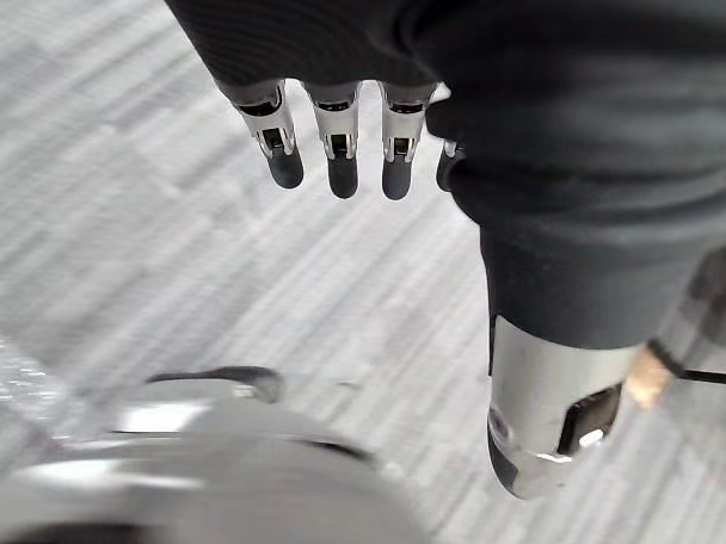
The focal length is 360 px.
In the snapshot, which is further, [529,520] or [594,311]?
[529,520]

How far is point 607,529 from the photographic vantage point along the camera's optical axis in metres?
0.73

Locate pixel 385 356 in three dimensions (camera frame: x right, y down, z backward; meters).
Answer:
(0.038, 0.143, -0.605)

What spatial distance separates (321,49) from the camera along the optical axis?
0.10 meters

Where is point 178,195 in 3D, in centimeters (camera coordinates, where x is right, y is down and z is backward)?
(-28.1, -11.7, -57.1)

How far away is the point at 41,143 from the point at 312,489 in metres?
0.65

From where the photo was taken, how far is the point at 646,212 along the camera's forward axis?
0.07 m

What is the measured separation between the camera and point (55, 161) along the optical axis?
0.55 m

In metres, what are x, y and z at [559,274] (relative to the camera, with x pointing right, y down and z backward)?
(0.043, 0.001, -0.077)

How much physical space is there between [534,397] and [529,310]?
0.03 meters

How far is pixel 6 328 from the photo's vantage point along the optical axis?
48.2 cm

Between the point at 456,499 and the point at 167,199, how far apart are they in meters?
0.69

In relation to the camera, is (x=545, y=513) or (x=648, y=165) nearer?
(x=648, y=165)

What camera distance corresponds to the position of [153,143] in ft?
1.89

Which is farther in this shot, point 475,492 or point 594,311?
point 475,492

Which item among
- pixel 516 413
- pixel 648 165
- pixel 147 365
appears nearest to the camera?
pixel 648 165

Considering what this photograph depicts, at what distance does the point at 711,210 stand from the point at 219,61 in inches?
5.01

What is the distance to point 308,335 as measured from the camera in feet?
1.87

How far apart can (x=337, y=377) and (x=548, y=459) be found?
490mm

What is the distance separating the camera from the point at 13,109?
1.797 feet

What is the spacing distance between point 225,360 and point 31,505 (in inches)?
15.29

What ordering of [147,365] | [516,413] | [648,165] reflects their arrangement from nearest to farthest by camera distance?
[648,165] < [516,413] < [147,365]

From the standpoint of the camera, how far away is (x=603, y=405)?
98 millimetres
